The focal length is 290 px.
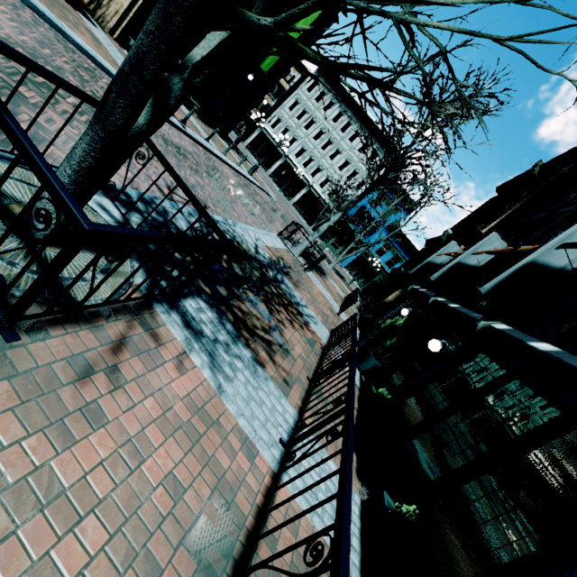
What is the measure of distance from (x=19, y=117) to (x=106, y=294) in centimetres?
313

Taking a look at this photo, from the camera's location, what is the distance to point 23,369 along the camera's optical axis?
1.94 metres

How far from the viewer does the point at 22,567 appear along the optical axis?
4.62 ft

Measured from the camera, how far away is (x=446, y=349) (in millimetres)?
7254

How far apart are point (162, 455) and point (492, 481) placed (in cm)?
434

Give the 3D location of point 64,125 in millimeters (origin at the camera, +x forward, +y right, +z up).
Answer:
(3129, -2430, 1765)

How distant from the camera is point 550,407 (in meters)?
4.34

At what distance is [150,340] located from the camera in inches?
118

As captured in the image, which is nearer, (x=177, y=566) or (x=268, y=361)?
(x=177, y=566)

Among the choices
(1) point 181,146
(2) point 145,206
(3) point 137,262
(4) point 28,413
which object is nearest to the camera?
(4) point 28,413

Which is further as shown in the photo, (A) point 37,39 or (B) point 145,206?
(A) point 37,39

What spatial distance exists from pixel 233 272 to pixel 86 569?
4.84m

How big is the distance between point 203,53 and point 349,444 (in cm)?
365

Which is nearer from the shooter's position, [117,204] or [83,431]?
[83,431]

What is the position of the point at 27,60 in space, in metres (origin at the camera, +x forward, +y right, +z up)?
(2.47, -2.23, 1.95)

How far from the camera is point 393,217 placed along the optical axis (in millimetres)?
34375

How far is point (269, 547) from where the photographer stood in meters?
2.55

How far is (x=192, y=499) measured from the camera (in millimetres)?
2271

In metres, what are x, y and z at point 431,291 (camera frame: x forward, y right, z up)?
(14.70, 7.28, -0.16)

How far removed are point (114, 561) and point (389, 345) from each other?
324 inches

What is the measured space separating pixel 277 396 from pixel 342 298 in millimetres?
13235

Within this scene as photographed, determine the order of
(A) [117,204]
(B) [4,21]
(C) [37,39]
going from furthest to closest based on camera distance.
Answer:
1. (C) [37,39]
2. (B) [4,21]
3. (A) [117,204]

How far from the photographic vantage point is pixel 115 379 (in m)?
2.43
